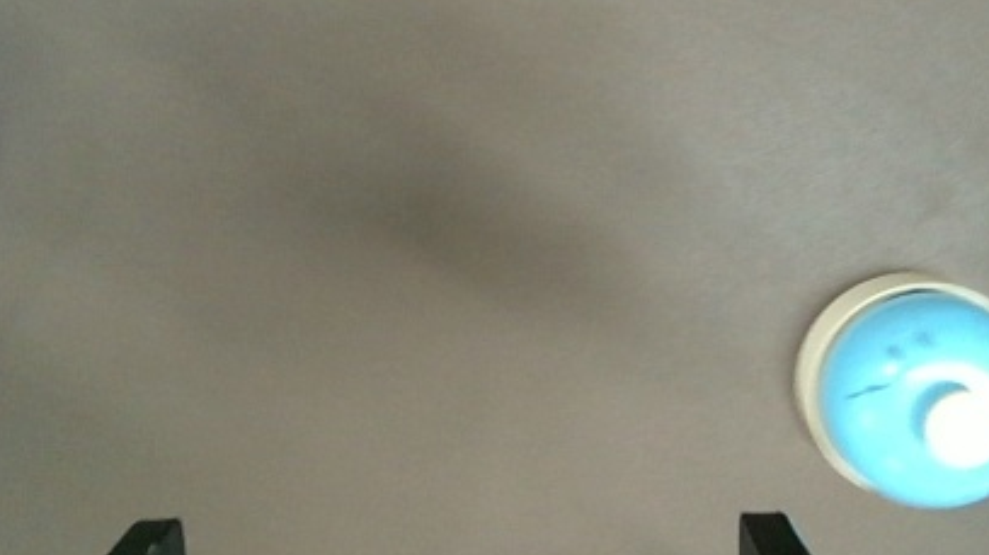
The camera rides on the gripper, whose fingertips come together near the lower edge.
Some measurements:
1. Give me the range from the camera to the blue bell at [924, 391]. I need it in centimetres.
24.0 cm
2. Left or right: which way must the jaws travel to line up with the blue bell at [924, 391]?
right
